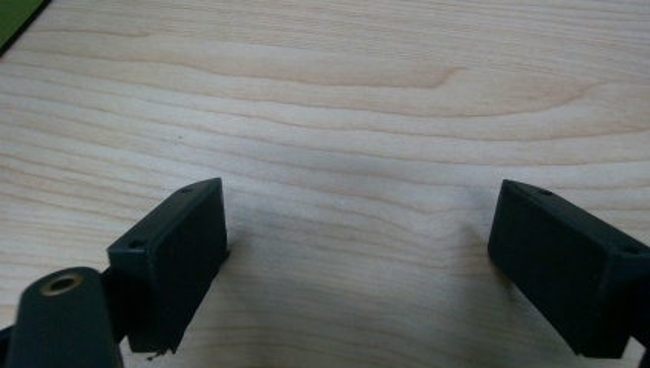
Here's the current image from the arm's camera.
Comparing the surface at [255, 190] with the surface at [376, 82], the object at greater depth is the surface at [376, 82].
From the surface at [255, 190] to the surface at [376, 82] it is 6.5cm.
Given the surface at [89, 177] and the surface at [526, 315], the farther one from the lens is the surface at [89, 177].
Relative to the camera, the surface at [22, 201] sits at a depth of 10.9cm.
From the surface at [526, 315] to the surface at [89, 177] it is 14.3cm.
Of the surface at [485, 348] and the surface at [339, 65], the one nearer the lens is the surface at [485, 348].
